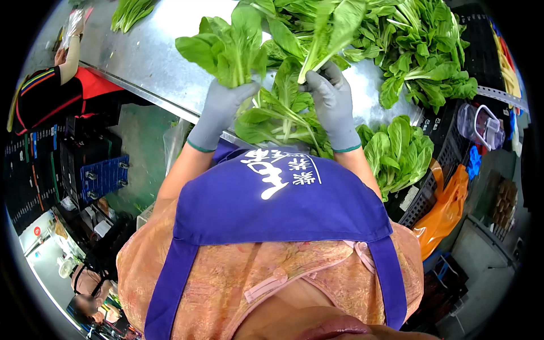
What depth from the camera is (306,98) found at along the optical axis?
1.329 ft

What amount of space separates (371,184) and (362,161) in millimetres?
59

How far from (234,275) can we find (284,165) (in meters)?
0.164

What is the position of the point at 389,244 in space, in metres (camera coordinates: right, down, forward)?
(0.133, 0.084, 0.146)

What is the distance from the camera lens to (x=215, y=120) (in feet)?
0.894

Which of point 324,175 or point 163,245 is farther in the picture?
point 324,175

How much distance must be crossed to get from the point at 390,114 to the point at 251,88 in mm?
429

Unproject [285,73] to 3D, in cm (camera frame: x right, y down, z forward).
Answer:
(3.8, -23.1, 37.9)

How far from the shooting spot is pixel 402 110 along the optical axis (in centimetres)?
42.0

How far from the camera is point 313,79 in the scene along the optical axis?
240 mm

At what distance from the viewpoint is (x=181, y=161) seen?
305 mm

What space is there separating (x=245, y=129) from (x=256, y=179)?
0.810ft

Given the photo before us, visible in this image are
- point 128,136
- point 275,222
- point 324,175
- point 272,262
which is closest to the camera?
point 272,262

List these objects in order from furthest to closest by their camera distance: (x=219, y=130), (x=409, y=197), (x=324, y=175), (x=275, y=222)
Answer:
1. (x=409, y=197)
2. (x=219, y=130)
3. (x=324, y=175)
4. (x=275, y=222)

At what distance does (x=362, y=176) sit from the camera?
30.8cm

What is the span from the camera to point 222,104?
0.268 meters

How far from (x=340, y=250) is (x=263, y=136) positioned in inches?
13.73

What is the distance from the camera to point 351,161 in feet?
0.994

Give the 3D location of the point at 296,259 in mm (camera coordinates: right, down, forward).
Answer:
(23, 78, 135)

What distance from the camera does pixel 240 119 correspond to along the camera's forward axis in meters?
0.433

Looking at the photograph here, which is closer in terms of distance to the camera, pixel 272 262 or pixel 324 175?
pixel 272 262

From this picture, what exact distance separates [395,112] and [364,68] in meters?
0.170

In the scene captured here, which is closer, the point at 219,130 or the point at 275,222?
the point at 275,222
